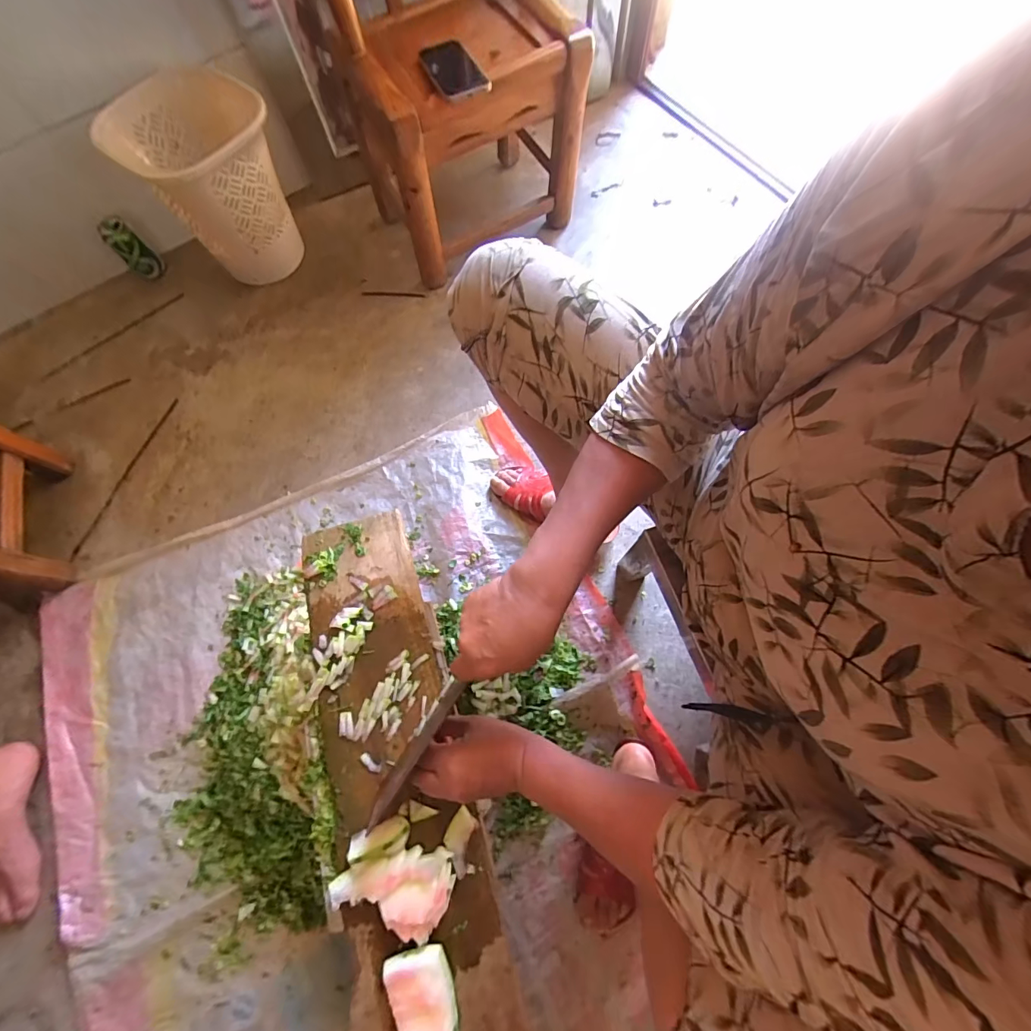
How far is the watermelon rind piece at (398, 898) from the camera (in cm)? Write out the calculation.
Edges: (329, 893), (451, 893)
Actual size ≈ 12.1 cm
Size in pixels = 451 - 329 = 122 px
Focal length ≈ 440 px
Distance = focal length * actual size / size in pixels = 440 * 12.1 / 122 = 43.6 cm
